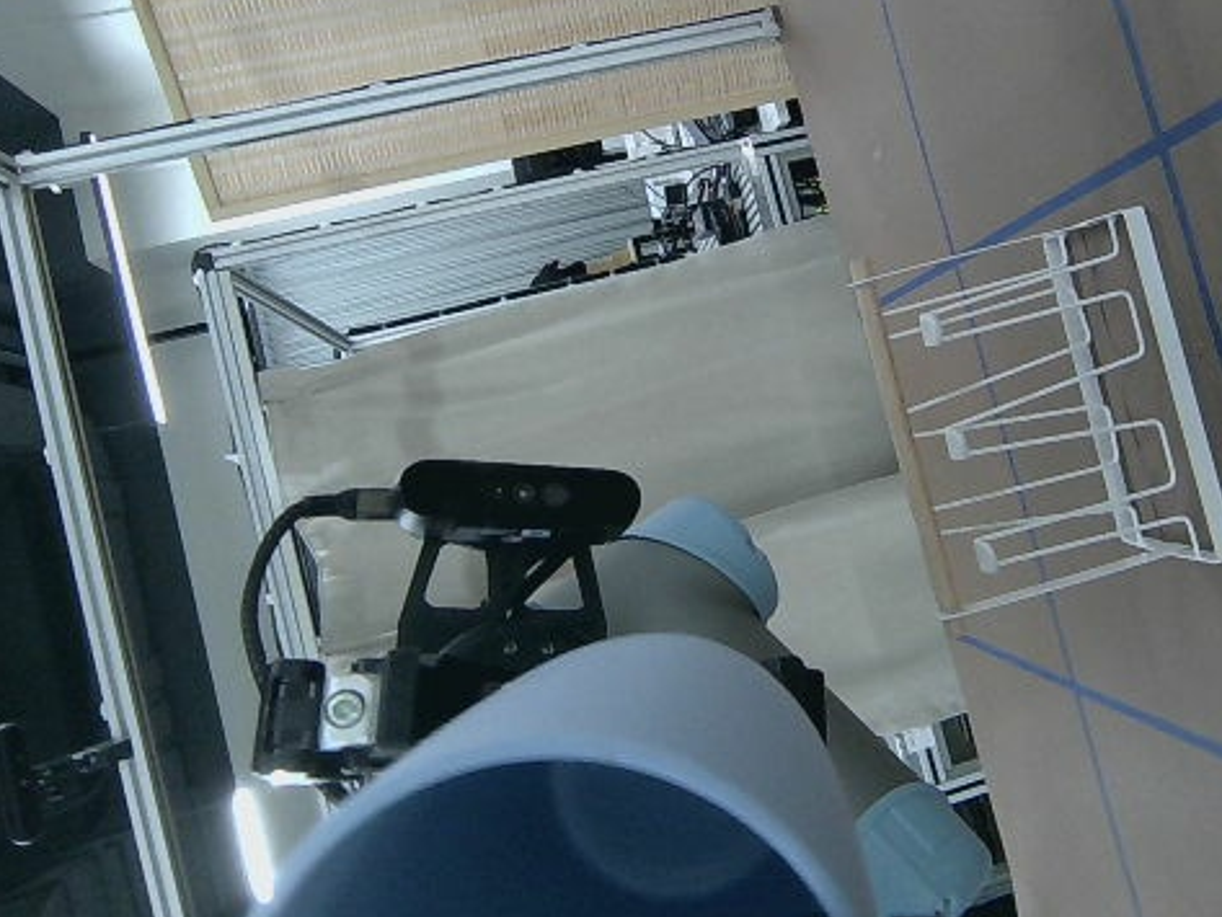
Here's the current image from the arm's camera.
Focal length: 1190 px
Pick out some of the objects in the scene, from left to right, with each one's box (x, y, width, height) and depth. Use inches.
aluminum frame: [194, 132, 615, 323], 73.1 in
woven bamboo blind: [196, 41, 597, 176], 68.0 in
beige fabric curtain: [264, 222, 694, 509], 71.1 in

